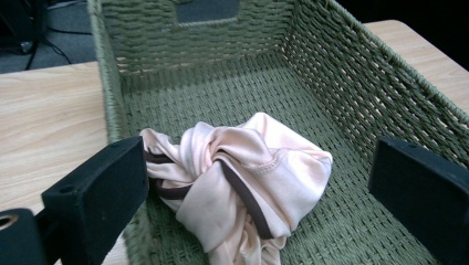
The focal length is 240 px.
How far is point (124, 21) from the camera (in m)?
0.265
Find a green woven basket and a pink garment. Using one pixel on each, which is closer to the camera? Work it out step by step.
Green woven basket: pixel (287, 61), depth: about 38.2 cm
Pink garment: pixel (241, 186), depth: about 18.1 cm
Comparison: 18.1 < 38.2
Closer: pink garment
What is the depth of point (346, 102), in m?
0.291
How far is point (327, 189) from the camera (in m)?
0.265
